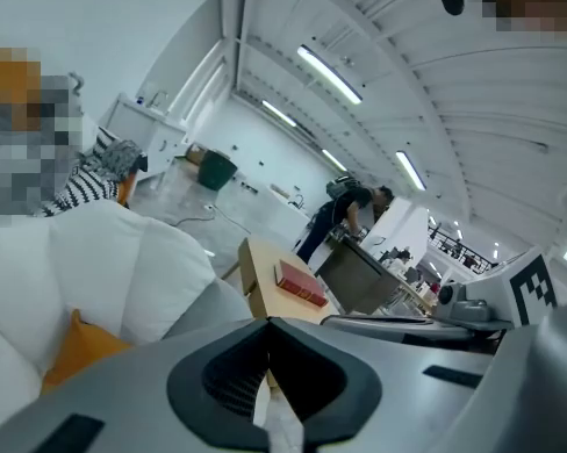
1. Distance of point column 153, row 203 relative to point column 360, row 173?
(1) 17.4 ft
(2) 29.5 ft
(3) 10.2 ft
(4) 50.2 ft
(1) 17.4 ft
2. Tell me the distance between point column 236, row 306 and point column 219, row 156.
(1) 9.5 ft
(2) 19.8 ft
(1) 9.5 ft
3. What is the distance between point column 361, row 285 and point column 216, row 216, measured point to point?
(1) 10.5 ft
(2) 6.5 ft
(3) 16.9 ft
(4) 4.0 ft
(2) 6.5 ft
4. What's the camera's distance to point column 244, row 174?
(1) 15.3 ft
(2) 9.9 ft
(1) 15.3 ft
